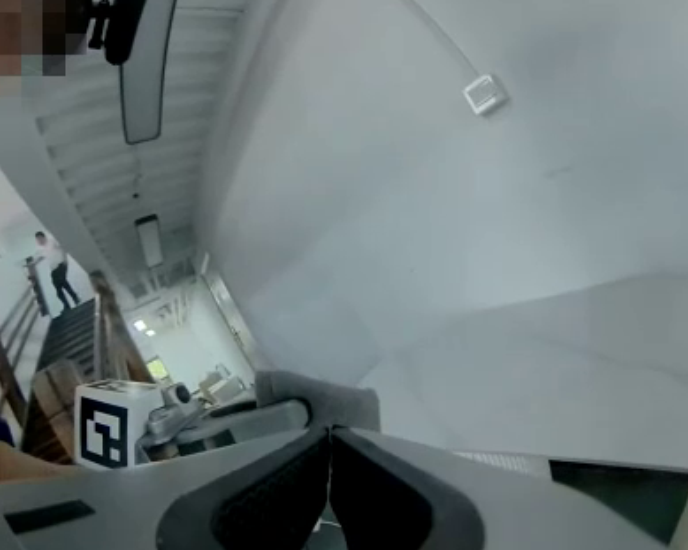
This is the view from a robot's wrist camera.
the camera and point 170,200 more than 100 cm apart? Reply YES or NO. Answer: YES
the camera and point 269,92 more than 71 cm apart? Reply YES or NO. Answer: YES
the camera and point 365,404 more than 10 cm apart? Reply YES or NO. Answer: YES
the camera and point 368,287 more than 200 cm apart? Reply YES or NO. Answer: NO
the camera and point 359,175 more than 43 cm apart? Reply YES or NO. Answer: YES
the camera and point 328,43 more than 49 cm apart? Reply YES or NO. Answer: YES
